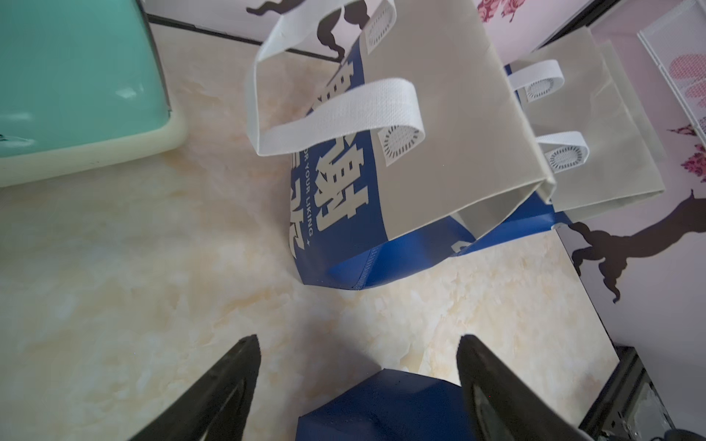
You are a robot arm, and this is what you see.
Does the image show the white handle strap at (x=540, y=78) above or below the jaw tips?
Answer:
above
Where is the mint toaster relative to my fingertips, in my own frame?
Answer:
207 millimetres left / 66 millimetres up / 142 millimetres forward
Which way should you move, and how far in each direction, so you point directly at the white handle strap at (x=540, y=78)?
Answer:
208 millimetres right / 88 millimetres up
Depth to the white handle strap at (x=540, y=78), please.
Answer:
278 millimetres
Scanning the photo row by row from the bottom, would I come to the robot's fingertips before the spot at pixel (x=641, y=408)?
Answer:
no
